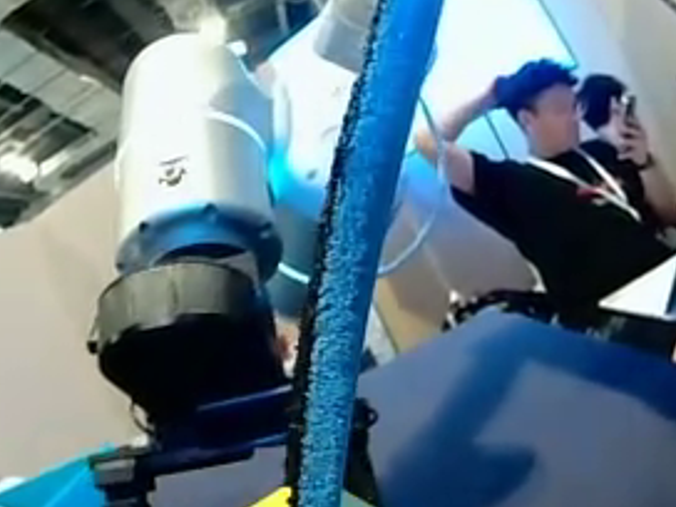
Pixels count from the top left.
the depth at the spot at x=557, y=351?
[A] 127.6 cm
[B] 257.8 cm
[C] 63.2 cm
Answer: [C] 63.2 cm
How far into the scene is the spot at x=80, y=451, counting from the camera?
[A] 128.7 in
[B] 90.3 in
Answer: [B] 90.3 in
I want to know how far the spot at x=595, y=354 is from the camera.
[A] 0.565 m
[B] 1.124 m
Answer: [A] 0.565 m
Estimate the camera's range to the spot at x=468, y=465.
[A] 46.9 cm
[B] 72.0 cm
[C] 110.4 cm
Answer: [A] 46.9 cm
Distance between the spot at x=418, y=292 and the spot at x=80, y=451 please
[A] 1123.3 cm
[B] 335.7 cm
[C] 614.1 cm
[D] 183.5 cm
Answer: [D] 183.5 cm
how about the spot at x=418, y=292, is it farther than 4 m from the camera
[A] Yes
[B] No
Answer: [B] No
